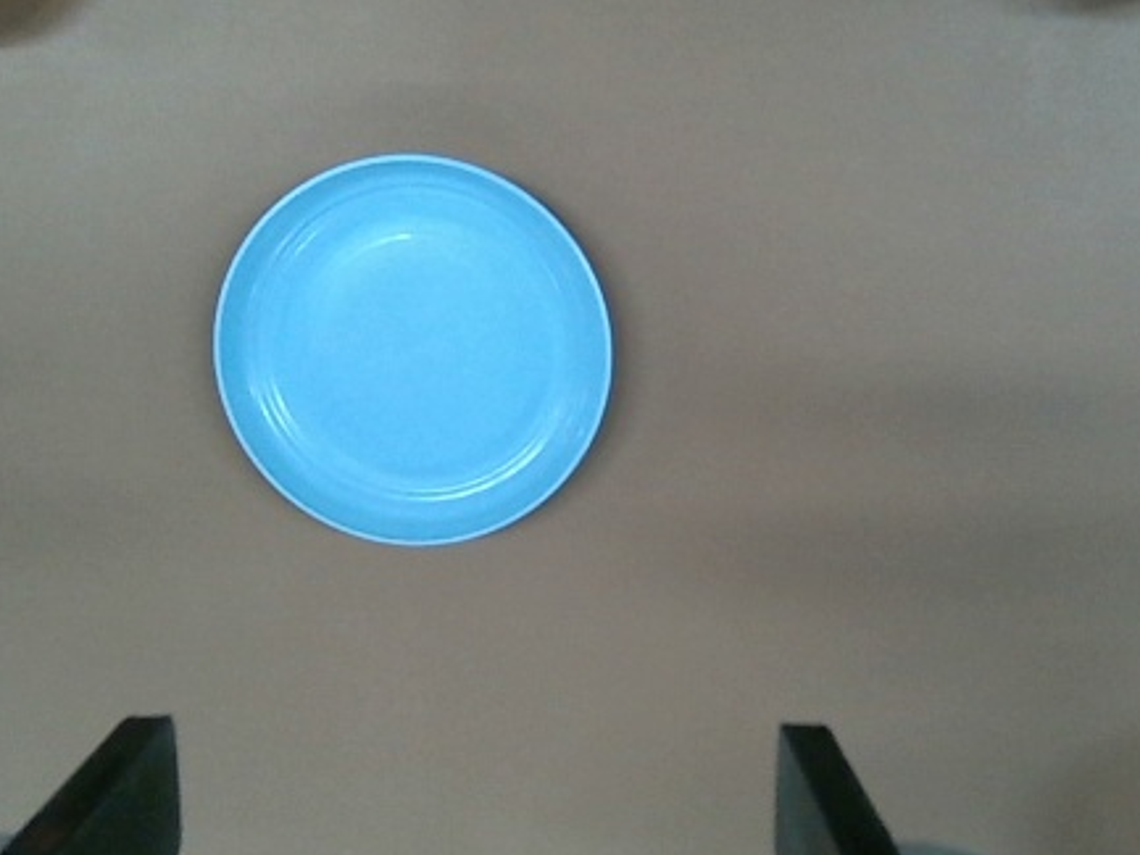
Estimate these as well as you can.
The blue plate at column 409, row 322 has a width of 198mm.
